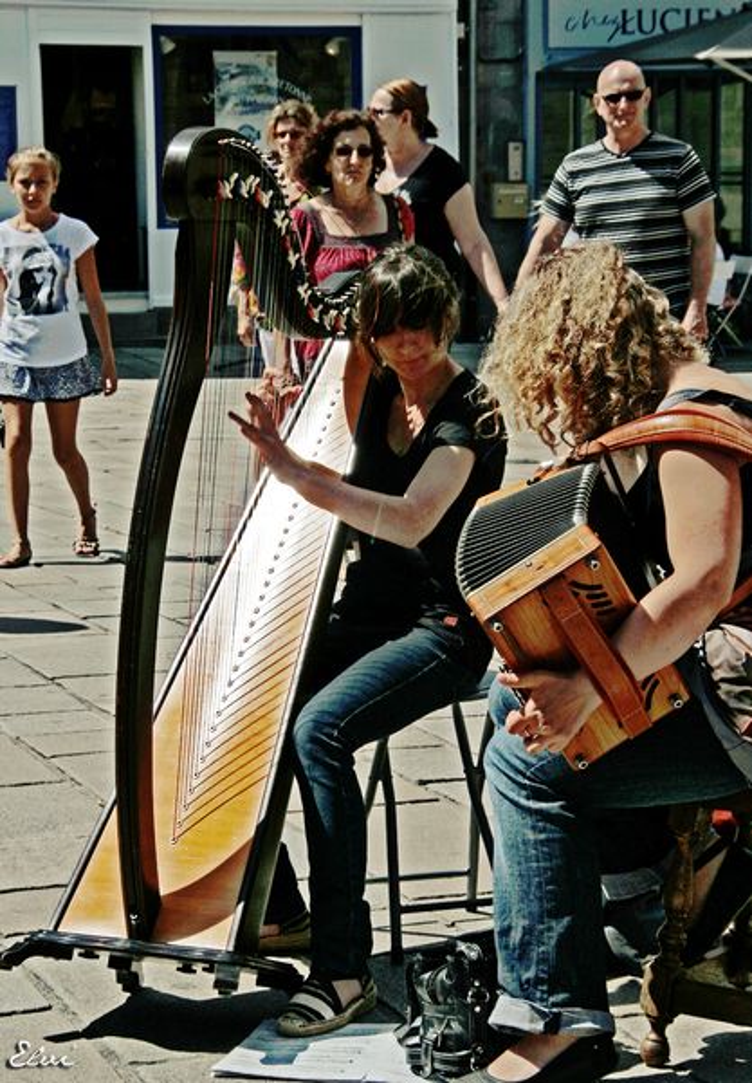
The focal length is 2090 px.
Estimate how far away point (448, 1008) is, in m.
3.58
